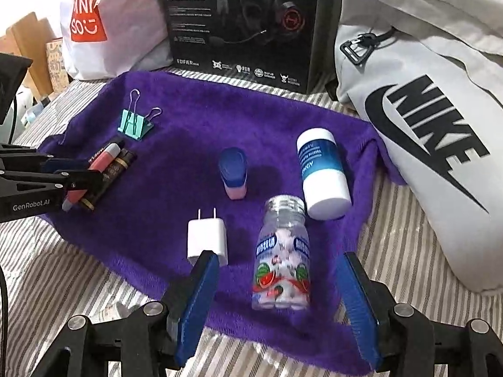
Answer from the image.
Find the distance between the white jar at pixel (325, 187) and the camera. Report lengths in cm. approximately 19.9 cm
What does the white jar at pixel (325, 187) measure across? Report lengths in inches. approximately 1.3 in
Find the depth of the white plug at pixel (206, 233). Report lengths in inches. approximately 7.3 in
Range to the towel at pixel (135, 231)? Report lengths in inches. approximately 8.2 in
